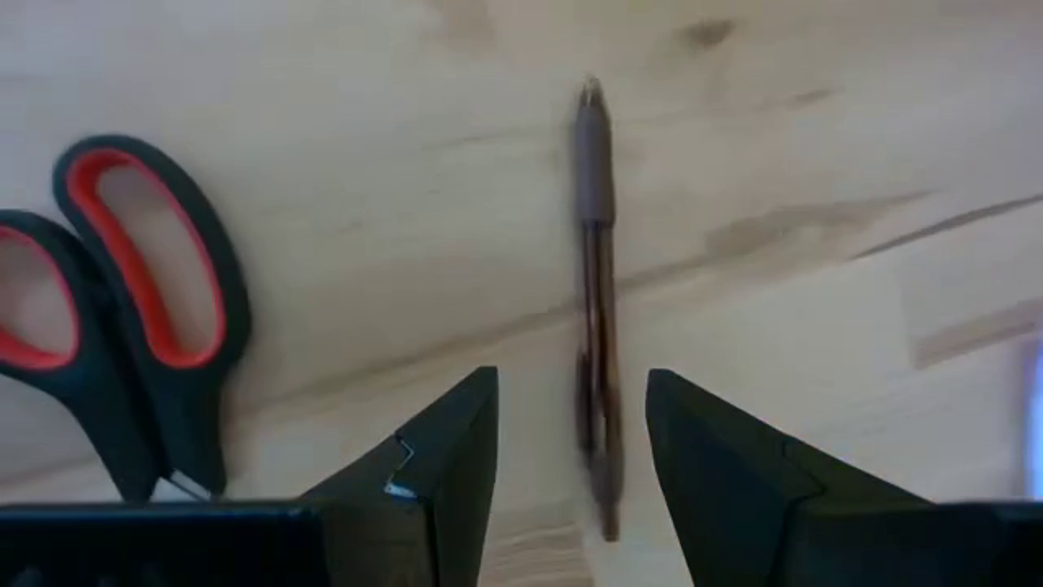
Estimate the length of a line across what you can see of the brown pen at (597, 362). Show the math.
True span ≈ 14.5 cm
Edge pixels: (588, 79), (603, 535)
Apparent span = √((603 − 588)² + (535 − 79)²) = 456 px
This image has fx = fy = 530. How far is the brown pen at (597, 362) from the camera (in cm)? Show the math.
Distance = focal length × true span / apparent span = 530 × 14.5 / 456 = 16.9 cm
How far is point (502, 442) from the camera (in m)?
0.17
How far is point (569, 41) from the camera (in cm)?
16.3
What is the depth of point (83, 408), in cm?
14.1
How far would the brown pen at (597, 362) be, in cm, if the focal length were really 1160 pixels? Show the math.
Distance = focal length × true span / apparent span = 1160 × 14.5 / 456 = 36.9 cm
